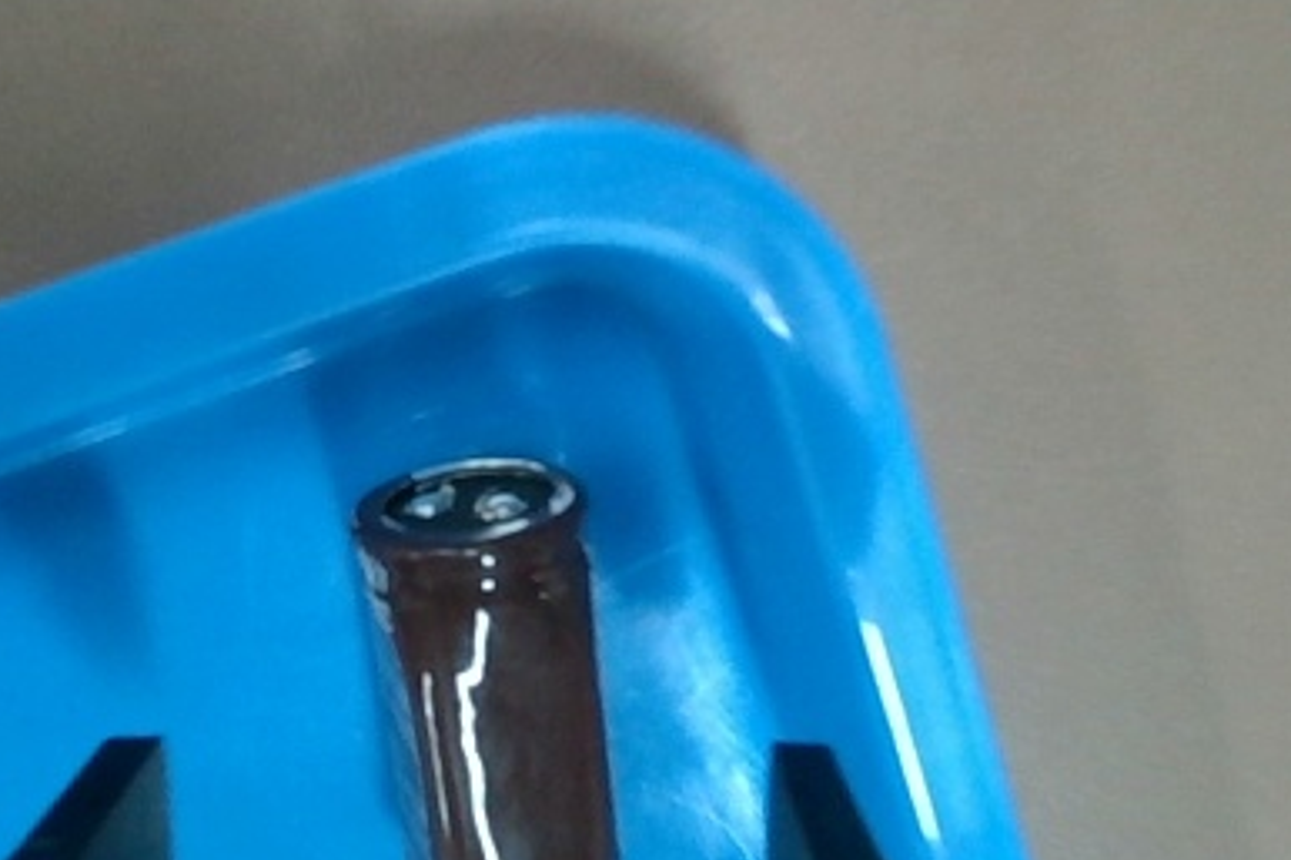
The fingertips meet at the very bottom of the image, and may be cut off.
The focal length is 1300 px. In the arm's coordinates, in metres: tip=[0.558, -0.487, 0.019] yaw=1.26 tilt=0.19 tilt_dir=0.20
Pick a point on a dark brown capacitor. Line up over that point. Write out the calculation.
Dark brown capacitor: at (486, 744)
Where the gripper would land: (464, 842)
Error right in the image ~ 0.004 m
Error up in the image ~ 0.015 m
Image right, in the arm's axes = (cos(yaw), sin(yaw)) = (cos(1.26), sin(1.26)) = (0.306, 0.952)
Image up, in the arm's axes = (-sin(yaw), cos(yaw)) = (-0.952, 0.306)
Move = error right * image right + error up * image up = 0.004 * (0.306, 0.952) + 0.015 * (-0.952, 0.306) = (-0.013, 0.008) m
Goal = tip + move = (0.558, -0.487) + (-0.013, 0.008) = (0.545, -0.479) m
Length of the move = sqrt((-0.013)**2 + 0.008**2) = 0.015 m
Lined up before moving (within 0.02 m)? 0.015 < 0.02, so yes
